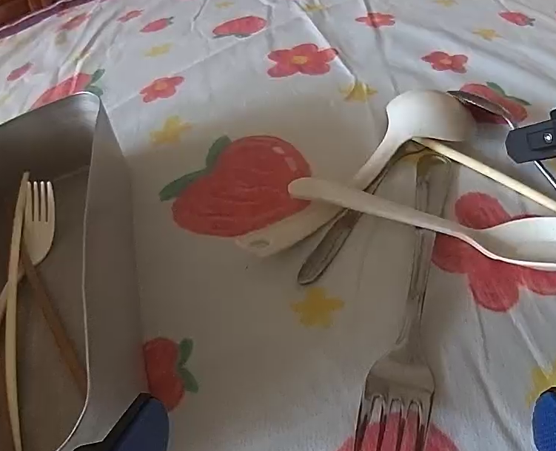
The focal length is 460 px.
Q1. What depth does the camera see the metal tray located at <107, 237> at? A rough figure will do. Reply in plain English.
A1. It's 19 centimetres away.

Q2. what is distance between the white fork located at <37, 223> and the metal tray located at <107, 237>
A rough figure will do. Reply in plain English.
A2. They're about 8 centimetres apart.

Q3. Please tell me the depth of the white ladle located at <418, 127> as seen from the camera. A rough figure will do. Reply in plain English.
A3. The white ladle located at <418, 127> sits about 24 centimetres away.

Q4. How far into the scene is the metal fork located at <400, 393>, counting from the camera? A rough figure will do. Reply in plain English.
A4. Approximately 16 centimetres.

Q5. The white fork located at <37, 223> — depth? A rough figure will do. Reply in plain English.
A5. I'd say 24 centimetres.

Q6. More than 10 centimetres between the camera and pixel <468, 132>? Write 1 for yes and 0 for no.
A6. 1

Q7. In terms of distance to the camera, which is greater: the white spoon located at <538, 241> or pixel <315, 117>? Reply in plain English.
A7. Pixel <315, 117>, by depth.

